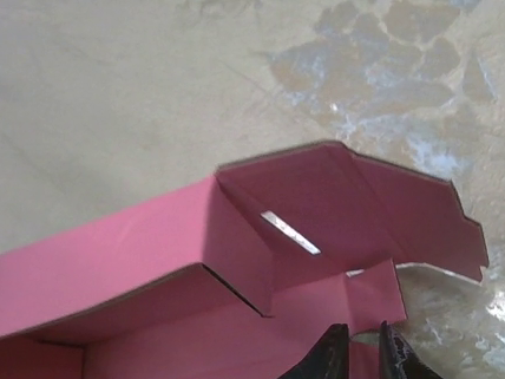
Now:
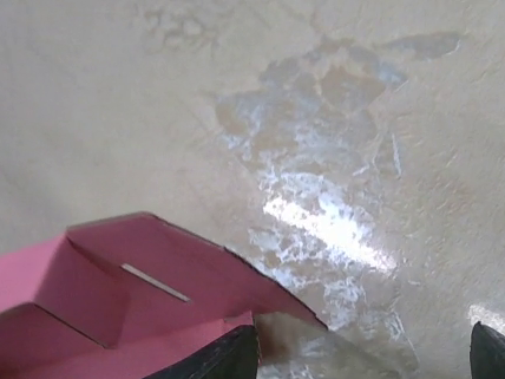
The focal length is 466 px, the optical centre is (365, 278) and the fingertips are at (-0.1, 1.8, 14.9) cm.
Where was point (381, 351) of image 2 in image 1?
out of view
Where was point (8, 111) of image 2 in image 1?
[42, 113]
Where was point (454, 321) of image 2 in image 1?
out of view
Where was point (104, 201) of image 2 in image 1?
[161, 183]
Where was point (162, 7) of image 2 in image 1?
out of view
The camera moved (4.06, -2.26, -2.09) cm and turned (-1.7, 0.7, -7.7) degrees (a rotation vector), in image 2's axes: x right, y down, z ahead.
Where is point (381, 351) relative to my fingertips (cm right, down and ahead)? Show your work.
Same point in image 1: out of view, so can't triangulate
Depth ≈ 17.8 cm
Right of the camera = (x - centre x) * depth / focal length = (381 - 365) * 17.8 / 466 = 0.6 cm
Down from the camera = (y - centre y) * depth / focal length = (351 - 278) * 17.8 / 466 = 2.8 cm
Offset = (right, down, depth) - fingertips = (0.6, 2.8, 17.8) - (-0.1, 1.8, 14.9) = (0.7, 1.0, 2.9) cm
Between the fingers? no
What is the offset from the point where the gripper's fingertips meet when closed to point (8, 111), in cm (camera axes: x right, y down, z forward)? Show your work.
Same point in image 1: (42, 113)
Lens distortion: small
Corrected for the turn = (42, 113) rotated by (1.7, -0.7, 7.7) degrees = (56, 53)
Parallax in y = 53 - 111 = -58 px
Pixels from centre = 53 - 278 = -225 px
Depth = (focal length * move down - pixels from centre * move ahead) / parallax = (466 * (-2.26) - (-225) * (-2.09)) / (-58) = (-1053.16 - 470.25) / (-58) = -1523.41 / (-58) = 26.3 cm
Right of the camera ≈ -20.5 cm
Down from the camera ≈ -9.5 cm
Offset = (right, down, depth) - fingertips = (-20.5, -9.5, 26.3) - (-0.1, 1.8, 14.9) = (-20.4, -11.3, 11.4) cm
Between the fingers? no
